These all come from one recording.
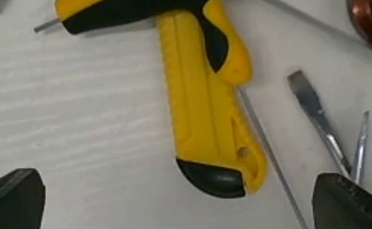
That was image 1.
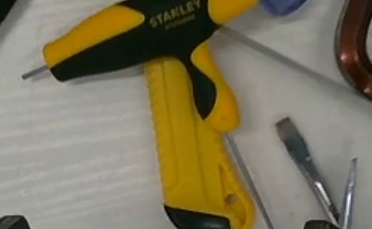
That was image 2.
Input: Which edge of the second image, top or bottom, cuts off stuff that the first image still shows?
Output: bottom
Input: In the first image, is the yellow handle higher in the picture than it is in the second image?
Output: yes
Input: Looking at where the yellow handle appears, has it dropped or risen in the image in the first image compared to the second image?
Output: risen
